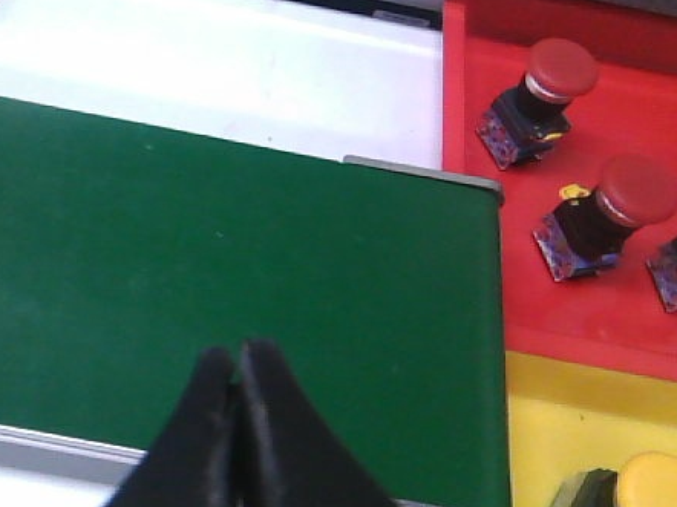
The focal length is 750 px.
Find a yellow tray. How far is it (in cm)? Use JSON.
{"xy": [578, 418], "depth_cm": 37.4}
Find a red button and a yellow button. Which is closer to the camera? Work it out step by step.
Red button: pixel (561, 63), depth ≈ 39.4 cm
Yellow button: pixel (662, 500), depth ≈ 28.2 cm
Comparison: 28.2 < 39.4
Closer: yellow button
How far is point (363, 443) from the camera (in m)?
0.29
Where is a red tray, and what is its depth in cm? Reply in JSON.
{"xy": [656, 104], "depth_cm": 49.0}
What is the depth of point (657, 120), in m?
0.48
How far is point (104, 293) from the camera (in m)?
0.31
